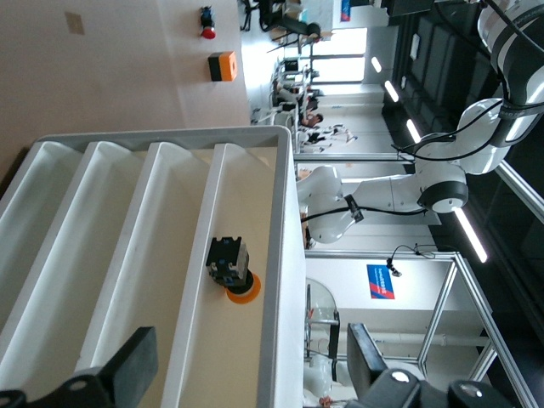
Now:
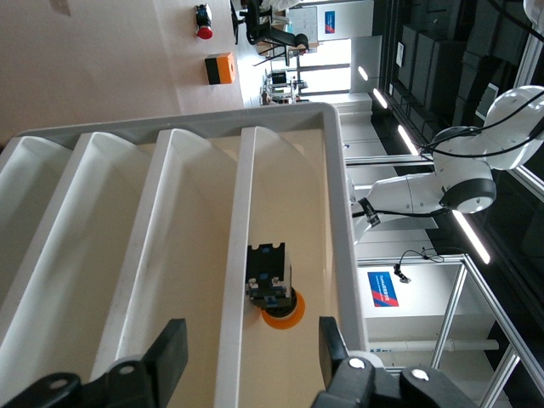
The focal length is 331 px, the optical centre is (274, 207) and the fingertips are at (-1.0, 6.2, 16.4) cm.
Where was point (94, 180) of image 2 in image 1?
[99, 178]
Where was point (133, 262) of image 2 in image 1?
[124, 246]
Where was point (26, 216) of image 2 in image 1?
[46, 204]
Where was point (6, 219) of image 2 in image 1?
[31, 206]
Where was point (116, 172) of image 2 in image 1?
[116, 172]
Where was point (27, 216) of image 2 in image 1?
[46, 204]
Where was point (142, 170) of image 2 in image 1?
[137, 171]
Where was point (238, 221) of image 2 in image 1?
[203, 219]
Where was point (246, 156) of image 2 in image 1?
[216, 168]
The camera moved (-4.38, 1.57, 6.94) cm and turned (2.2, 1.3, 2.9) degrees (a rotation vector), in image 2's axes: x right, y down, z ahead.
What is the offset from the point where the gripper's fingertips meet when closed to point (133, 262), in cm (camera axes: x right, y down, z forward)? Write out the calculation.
Match in image 1: (124, 246)
Lens distortion: small
Without the rotation = (124, 246) rotated by (-2.2, -1.3, -2.9) degrees = (116, 267)
Parallax in x = 116 − 133 = -17 px
Pixels from centre = 116 − 274 = -158 px
Depth = (focal length × move right − pixels from centre × move ahead) / parallax = (331 × (-4.38) − (-158) × 6.94) / (-17) = (-1449.78 − (-1096.52)) / (-17) = -353.26 / (-17) = 20.8 cm
Right of the camera = (x − centre x) × depth / focal length = (133 − 274) × 20.8 / 331 = -8.9 cm
Down from the camera = (y − centre y) × depth / focal length = (262 − 207) × 20.8 / 331 = 3.5 cm
From the fingertips = (right, down, depth) − fingertips = (-8.9, 3.5, 20.8) − (-1.0, 6.2, 16.4) = (-7.9, -2.7, 4.4) cm
Between the fingers? no
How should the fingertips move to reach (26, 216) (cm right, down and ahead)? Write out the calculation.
Match in image 1: (46, 204)
Lens distortion: small
Without the rotation = (46, 204) rotated by (-2.2, -1.3, -2.9) degrees = (35, 229)
Parallax in y = 229 − 216 = 13 px
Pixels from centre = 229 − 207 = 22 px
Depth = (focal length × move down − pixels from centre × move ahead) / parallax = (331 × 1.57 − 22 × 6.94) / 13 = (519.67 − 152.68) / 13 = 366.99 / 13 = 28.2 cm
Right of the camera ≈ -21.4 cm
Down from the camera ≈ 0.7 cm
From the fingertips = (right, down, depth) − fingertips = (-21.4, 0.7, 28.2) − (-1.0, 6.2, 16.4) = (-20.4, -5.5, 11.8) cm
Between the fingers? no
